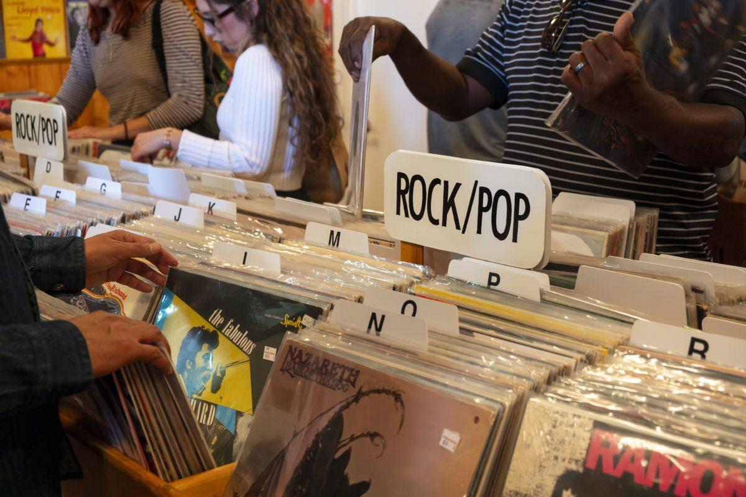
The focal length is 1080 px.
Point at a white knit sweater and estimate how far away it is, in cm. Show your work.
Location: (250, 127)
Edges: (246, 179), (260, 45)
Apparent span = sqrt((260 - 246)**2 + (179 - 45)**2) = 135 px
Real span ~ 43.0 cm
Depth = focal length * real span / apparent span = 1080 * 43.0 / 135 = 344.0 cm
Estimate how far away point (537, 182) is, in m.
1.96
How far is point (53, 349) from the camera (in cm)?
180.9
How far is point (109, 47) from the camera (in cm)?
405.3
